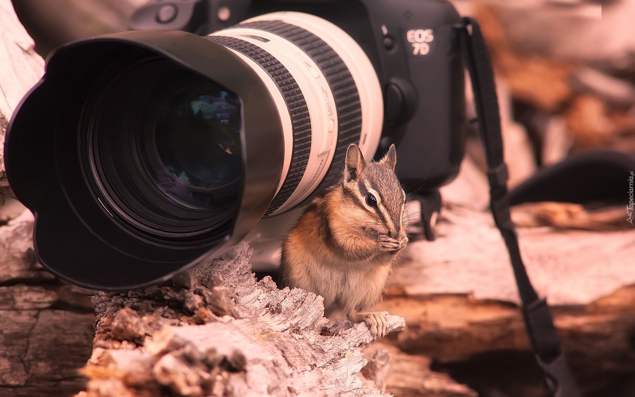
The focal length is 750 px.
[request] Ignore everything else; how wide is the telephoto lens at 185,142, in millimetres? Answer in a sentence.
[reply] The span of the telephoto lens at 185,142 from edge to edge is 106 millimetres.
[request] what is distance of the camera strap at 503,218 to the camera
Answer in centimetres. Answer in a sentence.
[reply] The distance between the lens and the camera strap at 503,218 is 45.8 centimetres.
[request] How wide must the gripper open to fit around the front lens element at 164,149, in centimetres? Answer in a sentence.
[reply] To fit around the front lens element at 164,149, the fingers should spread 7.3 centimetres.
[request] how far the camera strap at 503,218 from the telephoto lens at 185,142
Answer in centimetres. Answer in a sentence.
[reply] Measured point to point, the camera strap at 503,218 and the telephoto lens at 185,142 are 20.9 centimetres apart.
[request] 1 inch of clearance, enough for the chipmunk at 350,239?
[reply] no
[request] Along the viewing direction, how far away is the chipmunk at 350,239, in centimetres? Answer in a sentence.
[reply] From the lens, the chipmunk at 350,239 is about 36.7 centimetres away.
